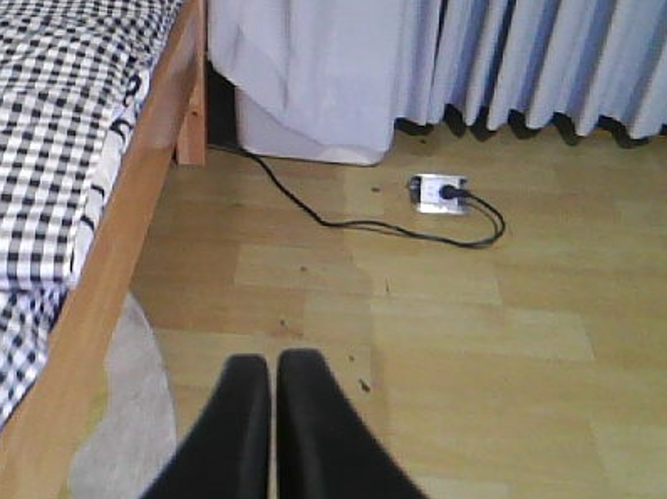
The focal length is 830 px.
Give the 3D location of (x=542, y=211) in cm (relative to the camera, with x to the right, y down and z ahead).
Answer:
(44.3, -8.2, 181.2)

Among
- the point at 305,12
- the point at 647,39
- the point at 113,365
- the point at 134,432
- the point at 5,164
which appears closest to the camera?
the point at 5,164

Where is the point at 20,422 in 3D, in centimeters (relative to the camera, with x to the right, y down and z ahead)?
(-28.3, 15.7, 74.6)

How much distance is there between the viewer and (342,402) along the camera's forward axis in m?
0.102

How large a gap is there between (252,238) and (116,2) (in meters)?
0.582

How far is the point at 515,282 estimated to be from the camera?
161.4 centimetres

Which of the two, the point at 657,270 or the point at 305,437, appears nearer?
the point at 305,437

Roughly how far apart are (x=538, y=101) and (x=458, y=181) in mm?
328

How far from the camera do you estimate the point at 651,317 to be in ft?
5.152

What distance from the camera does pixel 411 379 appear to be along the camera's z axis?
1390mm

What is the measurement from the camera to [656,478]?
1.283 meters

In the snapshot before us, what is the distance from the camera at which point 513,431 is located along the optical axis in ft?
4.349

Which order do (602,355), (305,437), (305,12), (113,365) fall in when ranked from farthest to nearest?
(305,12)
(602,355)
(113,365)
(305,437)

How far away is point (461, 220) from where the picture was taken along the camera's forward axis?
1764 millimetres

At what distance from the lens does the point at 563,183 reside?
1907 millimetres

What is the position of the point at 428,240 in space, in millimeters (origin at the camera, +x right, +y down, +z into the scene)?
(190, -19, 1694)

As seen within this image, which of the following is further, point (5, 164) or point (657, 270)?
point (657, 270)

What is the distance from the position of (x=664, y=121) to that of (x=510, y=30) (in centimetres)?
48.8

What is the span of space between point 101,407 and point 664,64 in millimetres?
1422

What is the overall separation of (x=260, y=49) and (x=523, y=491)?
967mm

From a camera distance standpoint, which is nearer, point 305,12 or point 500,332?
point 500,332

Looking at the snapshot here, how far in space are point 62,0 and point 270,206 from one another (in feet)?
2.180

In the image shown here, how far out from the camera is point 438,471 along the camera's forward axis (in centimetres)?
125.2
